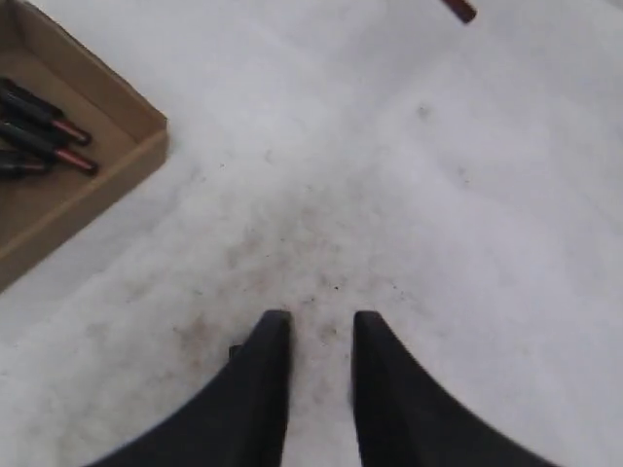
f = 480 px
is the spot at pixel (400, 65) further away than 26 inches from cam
nope

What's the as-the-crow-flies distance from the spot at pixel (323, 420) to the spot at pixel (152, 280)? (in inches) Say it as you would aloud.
five inches

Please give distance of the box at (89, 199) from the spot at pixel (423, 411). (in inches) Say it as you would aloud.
nine inches

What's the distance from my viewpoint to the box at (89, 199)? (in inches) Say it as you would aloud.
ten inches

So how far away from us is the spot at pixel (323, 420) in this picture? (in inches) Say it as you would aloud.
eleven inches

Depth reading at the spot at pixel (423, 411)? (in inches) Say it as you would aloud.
three inches

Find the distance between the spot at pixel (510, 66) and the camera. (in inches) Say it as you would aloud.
seventeen inches

